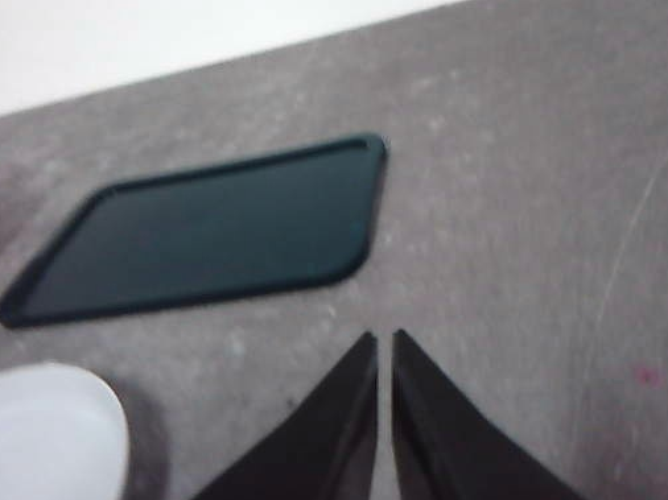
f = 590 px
in-plane offset from the gripper axis to the white plate located at <37, 439>: left: 6.8 inches / down: 5.7 inches
gripper advance to level with the white plate located at <37, 439>: 5.3 inches
